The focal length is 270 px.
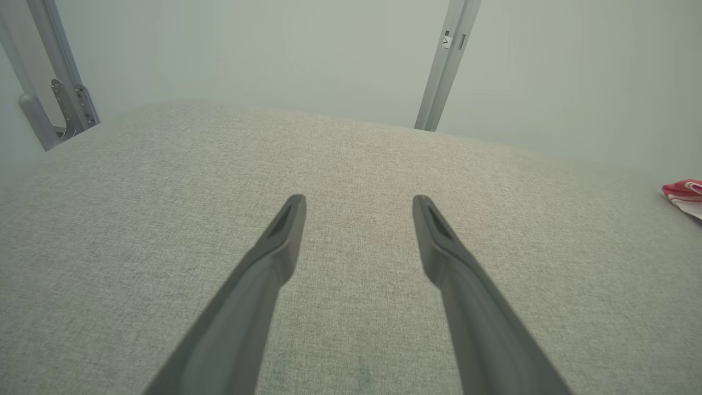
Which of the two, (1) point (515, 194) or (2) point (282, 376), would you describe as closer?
(2) point (282, 376)

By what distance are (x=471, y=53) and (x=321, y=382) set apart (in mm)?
723

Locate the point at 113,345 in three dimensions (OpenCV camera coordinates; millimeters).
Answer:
(-133, 87, 140)

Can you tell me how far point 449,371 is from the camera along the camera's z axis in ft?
0.517

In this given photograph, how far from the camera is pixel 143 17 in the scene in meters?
0.573

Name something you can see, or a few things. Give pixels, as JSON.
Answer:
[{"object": "garment", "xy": [685, 192]}]

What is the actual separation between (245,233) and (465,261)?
0.576ft

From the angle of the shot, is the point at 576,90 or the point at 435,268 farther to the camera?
the point at 576,90

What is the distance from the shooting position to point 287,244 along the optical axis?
85 mm

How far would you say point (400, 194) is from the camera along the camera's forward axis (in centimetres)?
27.6

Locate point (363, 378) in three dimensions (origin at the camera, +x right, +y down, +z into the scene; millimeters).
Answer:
(7, 107, 149)

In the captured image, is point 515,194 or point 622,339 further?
point 515,194

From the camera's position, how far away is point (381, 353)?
0.160 meters

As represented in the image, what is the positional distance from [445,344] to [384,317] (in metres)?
0.042

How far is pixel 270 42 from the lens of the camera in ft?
2.022

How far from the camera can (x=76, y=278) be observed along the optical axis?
16.3 cm

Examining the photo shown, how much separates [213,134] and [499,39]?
65.8 centimetres

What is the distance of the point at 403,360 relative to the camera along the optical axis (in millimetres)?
159
